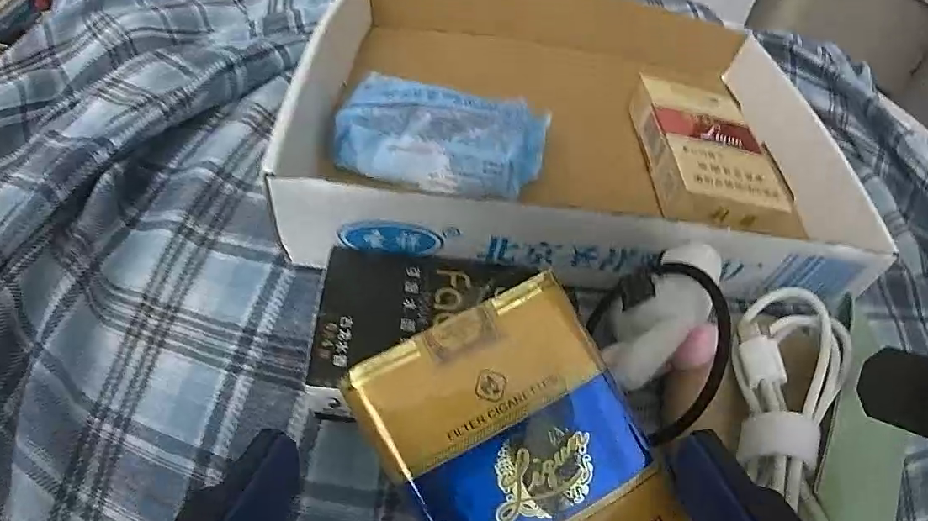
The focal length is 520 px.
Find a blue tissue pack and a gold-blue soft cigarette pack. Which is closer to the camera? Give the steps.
Blue tissue pack: pixel (438, 137), depth ≈ 18.3 cm
Gold-blue soft cigarette pack: pixel (539, 465), depth ≈ 10.8 cm
Comparison: 10.8 < 18.3
Closer to the camera: gold-blue soft cigarette pack
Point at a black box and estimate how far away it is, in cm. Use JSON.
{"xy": [388, 313], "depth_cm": 13.6}
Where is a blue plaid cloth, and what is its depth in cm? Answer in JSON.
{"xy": [68, 196], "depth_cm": 14.8}
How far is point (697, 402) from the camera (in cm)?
12.4
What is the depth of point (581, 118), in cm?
24.0
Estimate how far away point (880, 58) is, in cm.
119.7
